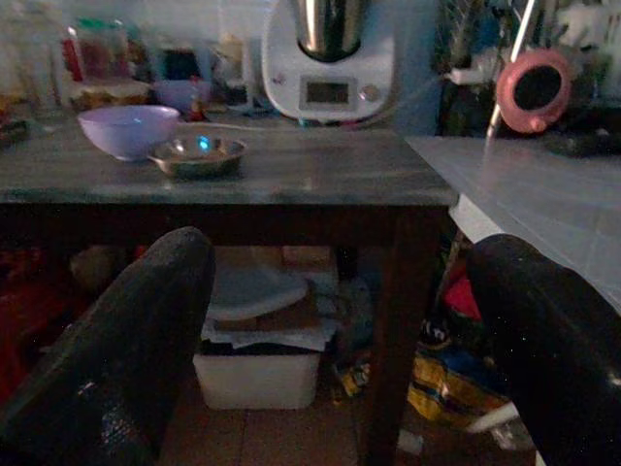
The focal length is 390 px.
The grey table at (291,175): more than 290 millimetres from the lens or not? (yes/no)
Yes.

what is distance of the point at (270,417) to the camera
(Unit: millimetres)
About 949 millimetres from the camera.

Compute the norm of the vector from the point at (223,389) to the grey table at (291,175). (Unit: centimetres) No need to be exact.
Estimated: 63 centimetres.

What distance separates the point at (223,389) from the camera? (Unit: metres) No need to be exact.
Estimated at 0.93 metres.

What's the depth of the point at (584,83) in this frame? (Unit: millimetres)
Roughly 739 millimetres.

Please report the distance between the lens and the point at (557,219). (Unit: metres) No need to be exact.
0.42 metres.

